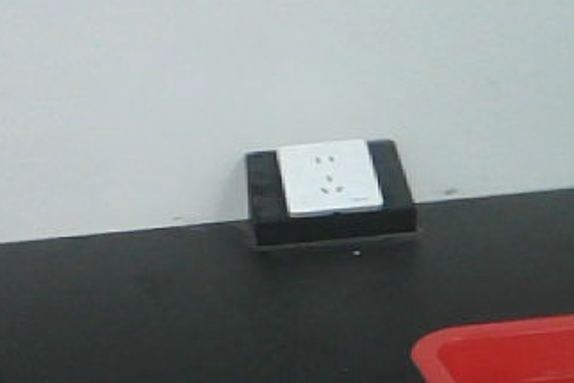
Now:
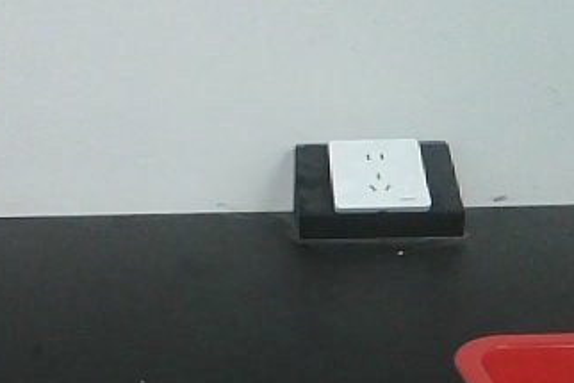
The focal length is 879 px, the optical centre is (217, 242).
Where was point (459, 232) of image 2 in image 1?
[411, 228]
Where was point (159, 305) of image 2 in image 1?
[119, 324]
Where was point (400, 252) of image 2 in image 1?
[355, 252]
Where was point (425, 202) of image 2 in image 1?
[376, 200]
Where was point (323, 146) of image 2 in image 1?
[273, 153]
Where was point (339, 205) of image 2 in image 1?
[293, 210]
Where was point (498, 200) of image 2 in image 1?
[448, 193]
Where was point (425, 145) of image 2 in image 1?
[372, 144]
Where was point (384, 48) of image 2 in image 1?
[325, 53]
